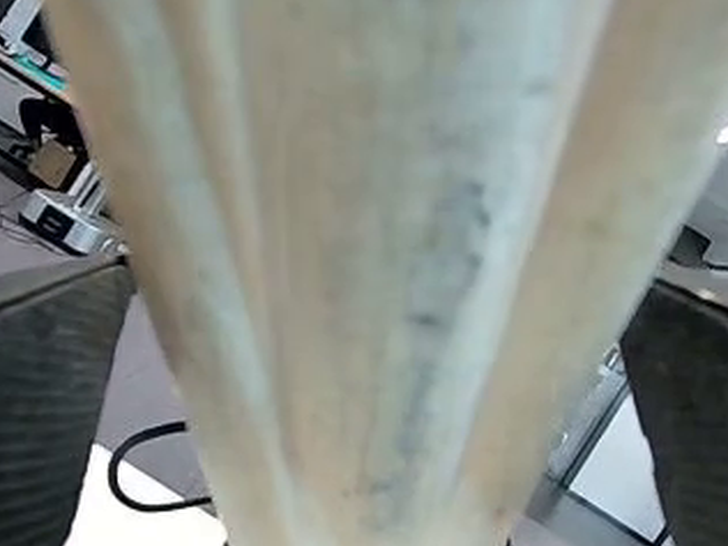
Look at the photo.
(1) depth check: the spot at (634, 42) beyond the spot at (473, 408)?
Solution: No.
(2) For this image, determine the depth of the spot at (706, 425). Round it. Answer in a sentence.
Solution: The camera depth at the spot at (706, 425) is 3 inches.
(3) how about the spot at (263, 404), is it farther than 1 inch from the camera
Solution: Yes.
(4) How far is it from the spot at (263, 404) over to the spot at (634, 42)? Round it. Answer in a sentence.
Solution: The direct distance between the spot at (263, 404) and the spot at (634, 42) works out to 2 inches.
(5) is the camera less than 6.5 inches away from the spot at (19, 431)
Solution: Yes.
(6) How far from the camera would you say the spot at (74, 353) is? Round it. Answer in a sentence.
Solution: The distance between the lens and the spot at (74, 353) is 3 inches.
